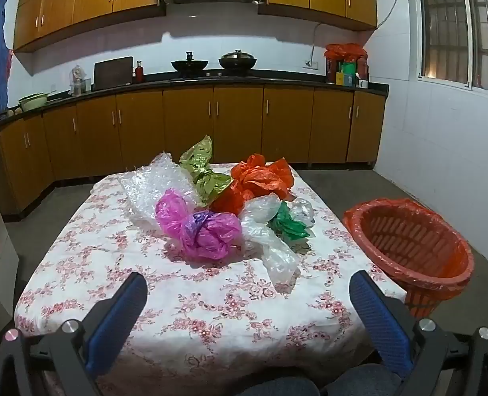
Q: Let me know the depth of the small green bag at column 288, row 221.
a. 24 in b. 9 in c. 6 in d. 15 in
A: d
Q: Please identify which of the yellow-green bag at column 203, row 170 and the point at column 256, row 57 is nearest the camera.
a. the point at column 256, row 57 b. the yellow-green bag at column 203, row 170
A: b
Q: Which is further off, the worktop at column 211, row 317 or the magenta bag at column 198, row 229?
a. the magenta bag b. the worktop
A: a
Q: Between the point at column 44, row 260 and the point at column 397, row 252, which is nearer the lens?
a. the point at column 44, row 260 b. the point at column 397, row 252
A: a
Q: More than 8 in between the camera and the orange-red bag at column 255, row 182?
a. No b. Yes
A: b
Q: Tell me whether the point at column 329, row 287 is closer to the camera than the point at column 374, row 289.
a. No b. Yes
A: a
Q: Tell me which of the point at column 335, row 206 and the point at column 359, row 24 sits nearer to the lens.
a. the point at column 335, row 206 b. the point at column 359, row 24
A: a
